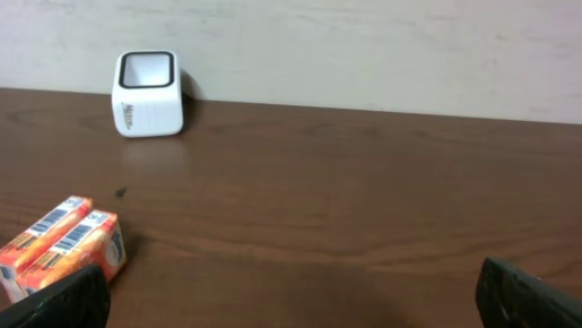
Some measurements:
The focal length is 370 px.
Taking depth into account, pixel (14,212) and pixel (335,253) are 0.32 m apart.
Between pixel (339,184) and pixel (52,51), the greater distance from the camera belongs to pixel (52,51).
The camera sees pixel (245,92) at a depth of 0.61 m.
